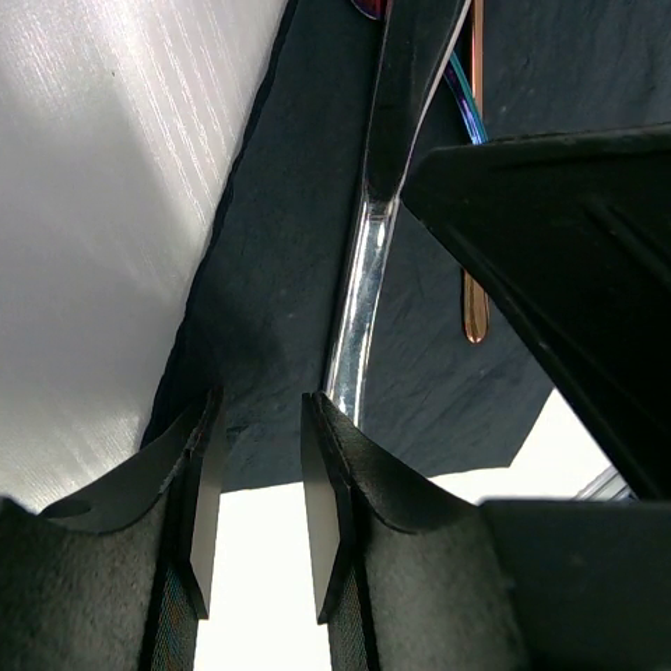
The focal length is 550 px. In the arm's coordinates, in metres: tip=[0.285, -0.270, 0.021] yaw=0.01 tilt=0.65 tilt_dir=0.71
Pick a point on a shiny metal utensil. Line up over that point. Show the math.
Shiny metal utensil: at (421, 27)
Going straight down, the gripper lands at: (247, 392)
Error right in the picture: about 0.039 m
Error up in the picture: about 0.092 m
Picture right, in the arm's axes = (cos(yaw), sin(yaw)) = (cos(0.01), sin(0.01)) = (1.000, 0.010)
Picture up, in the arm's axes = (-sin(yaw), cos(yaw)) = (-0.010, 1.000)
Move = error right * picture right + error up * picture up = 0.039 * (1.000, 0.010) + 0.092 * (-0.010, 1.000) = (0.038, 0.092) m
Target = tip + move = (0.285, -0.270) + (0.038, 0.092) = (0.323, -0.178) m
Distance to move = sqrt(0.038^2 + 0.092^2) = 0.100 m
Lined up before moving (within 0.02 m)? 0.100 >= 0.02, so no
